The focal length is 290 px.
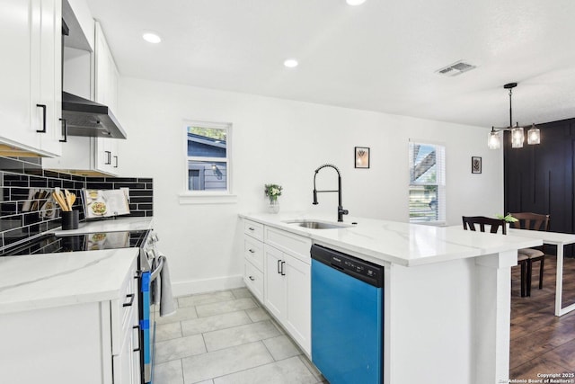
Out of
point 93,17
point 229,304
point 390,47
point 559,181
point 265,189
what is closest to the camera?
point 93,17

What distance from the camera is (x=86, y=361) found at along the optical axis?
83cm

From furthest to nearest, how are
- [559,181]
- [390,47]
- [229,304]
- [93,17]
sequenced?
[559,181]
[229,304]
[390,47]
[93,17]

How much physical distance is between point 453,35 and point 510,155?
467 cm

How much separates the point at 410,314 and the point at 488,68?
9.26 feet

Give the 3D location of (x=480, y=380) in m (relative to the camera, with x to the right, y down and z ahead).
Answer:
(1.00, 0.98, 1.50)

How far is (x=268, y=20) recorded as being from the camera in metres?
2.12

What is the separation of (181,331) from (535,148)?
21.7ft

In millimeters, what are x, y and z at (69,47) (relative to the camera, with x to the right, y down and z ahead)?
(-1464, -972, 1944)

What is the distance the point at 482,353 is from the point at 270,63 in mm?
2745

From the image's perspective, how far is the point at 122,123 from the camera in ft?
10.1

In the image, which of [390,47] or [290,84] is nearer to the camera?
[390,47]

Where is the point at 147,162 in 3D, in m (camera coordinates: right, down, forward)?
(-1.55, -0.33, 3.21)

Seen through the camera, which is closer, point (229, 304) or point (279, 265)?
point (279, 265)

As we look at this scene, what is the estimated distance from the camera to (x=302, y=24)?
218 cm

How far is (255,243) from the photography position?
9.77 feet

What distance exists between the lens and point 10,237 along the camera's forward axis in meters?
1.48

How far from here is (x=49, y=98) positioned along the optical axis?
1.16 m

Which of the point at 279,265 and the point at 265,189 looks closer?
the point at 279,265

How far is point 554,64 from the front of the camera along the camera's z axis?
9.21 ft

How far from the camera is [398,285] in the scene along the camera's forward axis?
1268mm

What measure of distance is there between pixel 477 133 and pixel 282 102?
3.96 meters

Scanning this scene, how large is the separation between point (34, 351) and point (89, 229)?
1.53m
